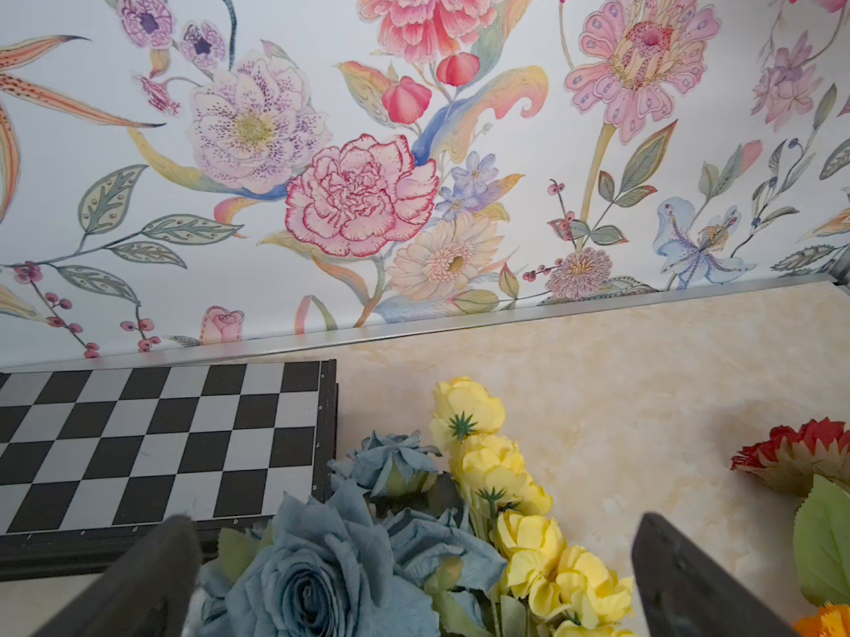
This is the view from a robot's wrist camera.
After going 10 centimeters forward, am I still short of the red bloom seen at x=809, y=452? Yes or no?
Yes
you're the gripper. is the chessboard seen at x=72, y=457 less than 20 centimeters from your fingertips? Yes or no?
No
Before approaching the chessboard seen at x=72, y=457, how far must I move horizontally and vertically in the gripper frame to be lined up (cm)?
left: 27.8 / down: 18.8
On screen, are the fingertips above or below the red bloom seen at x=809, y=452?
Below
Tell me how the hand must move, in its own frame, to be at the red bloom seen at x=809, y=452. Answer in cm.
right: 32.7 / down: 19.3 / forward: 21.1
